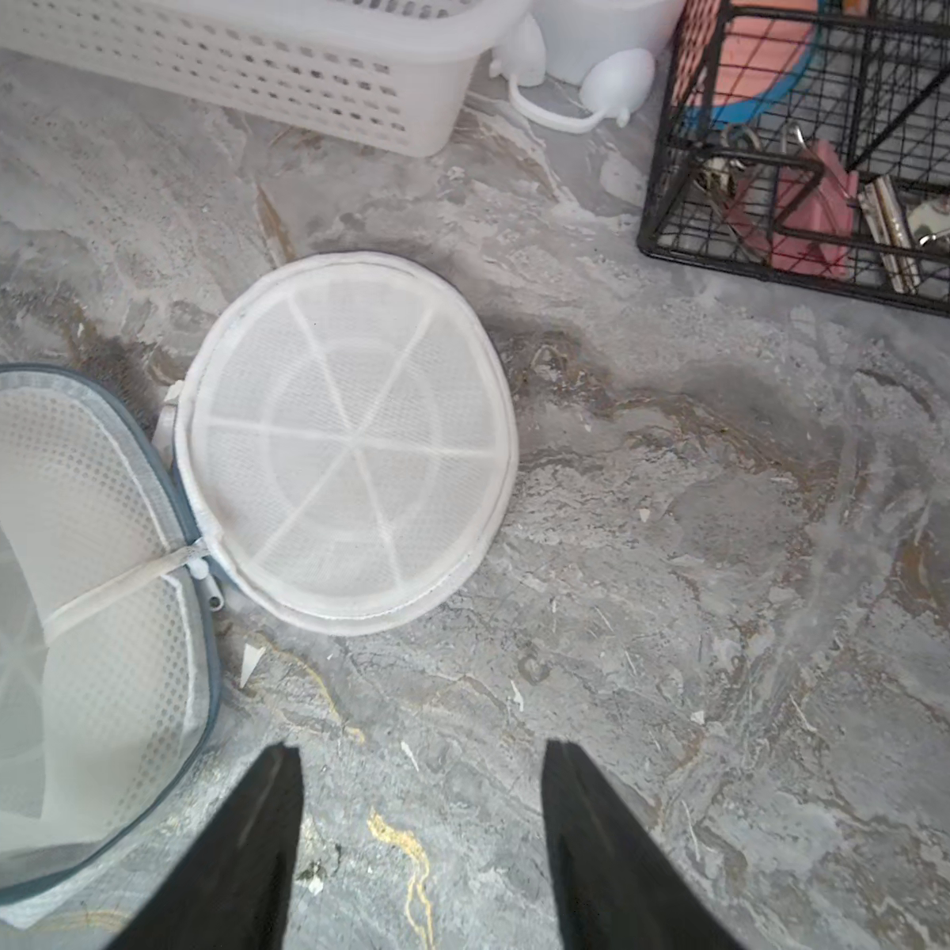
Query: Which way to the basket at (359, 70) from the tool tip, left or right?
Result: left
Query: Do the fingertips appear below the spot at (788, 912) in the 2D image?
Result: no
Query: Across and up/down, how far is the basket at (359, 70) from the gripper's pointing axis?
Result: left 30 millimetres and up 127 millimetres
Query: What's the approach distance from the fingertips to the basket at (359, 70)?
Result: 202 millimetres
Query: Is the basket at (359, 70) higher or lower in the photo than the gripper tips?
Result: higher
